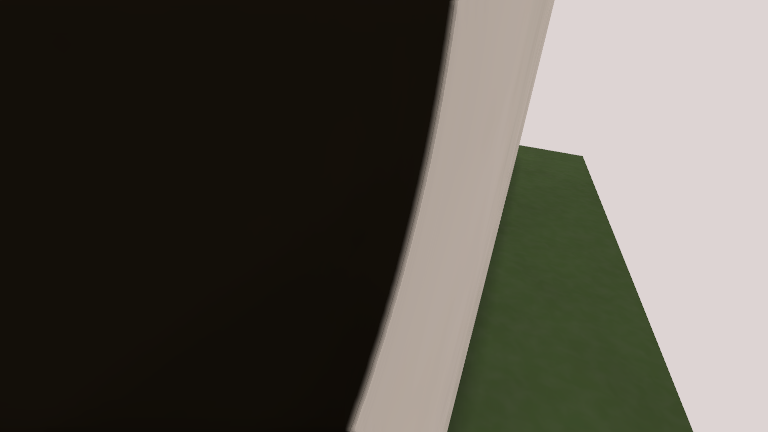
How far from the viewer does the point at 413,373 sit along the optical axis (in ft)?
0.11

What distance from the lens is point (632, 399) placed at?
83.6cm

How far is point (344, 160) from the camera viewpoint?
0.845ft

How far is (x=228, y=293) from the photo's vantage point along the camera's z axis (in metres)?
0.17

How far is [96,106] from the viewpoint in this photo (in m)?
0.10

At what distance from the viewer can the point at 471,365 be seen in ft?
2.88

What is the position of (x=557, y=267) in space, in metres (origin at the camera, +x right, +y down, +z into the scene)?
(0.581, 0.172, 1.326)

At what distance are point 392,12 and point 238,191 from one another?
0.19m

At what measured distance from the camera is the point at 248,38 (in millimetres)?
149

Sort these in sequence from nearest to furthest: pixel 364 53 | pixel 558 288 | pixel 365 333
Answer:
1. pixel 364 53
2. pixel 365 333
3. pixel 558 288

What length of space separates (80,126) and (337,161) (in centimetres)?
15.6

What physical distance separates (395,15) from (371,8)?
0.05m

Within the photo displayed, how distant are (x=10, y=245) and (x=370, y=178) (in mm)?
237

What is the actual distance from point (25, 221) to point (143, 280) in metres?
0.04

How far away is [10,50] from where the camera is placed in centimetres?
8.3

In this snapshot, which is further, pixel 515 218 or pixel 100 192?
pixel 515 218

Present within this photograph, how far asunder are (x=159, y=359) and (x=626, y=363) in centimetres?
106.8

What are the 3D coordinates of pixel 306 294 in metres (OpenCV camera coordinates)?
(-0.049, 0.050, 0.250)

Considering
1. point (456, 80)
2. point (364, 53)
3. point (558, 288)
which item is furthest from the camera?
point (558, 288)

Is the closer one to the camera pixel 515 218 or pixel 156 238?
pixel 156 238

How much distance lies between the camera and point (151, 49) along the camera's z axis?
0.11 m

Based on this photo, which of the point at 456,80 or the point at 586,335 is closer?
the point at 456,80

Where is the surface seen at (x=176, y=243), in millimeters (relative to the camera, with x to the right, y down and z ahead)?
(-73, 10, 138)
